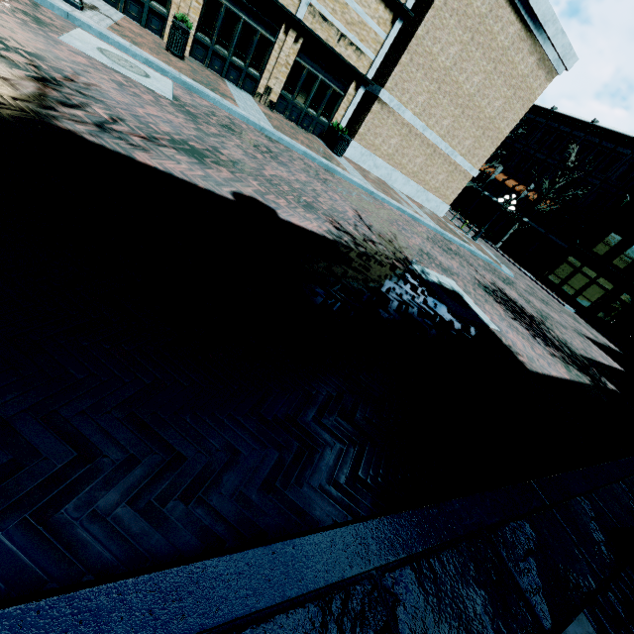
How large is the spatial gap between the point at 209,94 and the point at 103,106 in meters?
5.48

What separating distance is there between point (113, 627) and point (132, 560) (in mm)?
285

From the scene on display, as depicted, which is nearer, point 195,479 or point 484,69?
point 195,479

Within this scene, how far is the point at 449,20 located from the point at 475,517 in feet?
66.6

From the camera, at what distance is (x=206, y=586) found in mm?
1337

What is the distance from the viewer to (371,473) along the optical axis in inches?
97.2

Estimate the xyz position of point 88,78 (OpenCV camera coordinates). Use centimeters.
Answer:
(-388, -405, 538)

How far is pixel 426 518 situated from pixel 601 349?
2134cm

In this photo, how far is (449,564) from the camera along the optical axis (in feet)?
6.79

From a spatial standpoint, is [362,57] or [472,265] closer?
[472,265]

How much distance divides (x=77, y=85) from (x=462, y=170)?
2149cm

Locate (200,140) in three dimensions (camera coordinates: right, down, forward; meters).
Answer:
(-2.29, -3.47, 6.23)

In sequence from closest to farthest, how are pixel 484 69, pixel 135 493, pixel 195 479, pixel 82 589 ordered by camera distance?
pixel 82 589, pixel 135 493, pixel 195 479, pixel 484 69

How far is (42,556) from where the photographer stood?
1263 mm

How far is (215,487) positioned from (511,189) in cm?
4497

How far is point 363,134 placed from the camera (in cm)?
1720

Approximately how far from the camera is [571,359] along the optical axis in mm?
10430

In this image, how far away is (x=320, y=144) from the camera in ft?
50.7

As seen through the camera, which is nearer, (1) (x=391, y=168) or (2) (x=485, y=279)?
(2) (x=485, y=279)

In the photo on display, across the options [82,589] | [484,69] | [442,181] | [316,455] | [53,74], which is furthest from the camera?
[442,181]

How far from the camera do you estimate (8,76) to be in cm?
395

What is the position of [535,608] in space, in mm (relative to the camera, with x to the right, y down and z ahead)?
(1502, 2006, 2180)

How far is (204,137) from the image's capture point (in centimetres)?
651
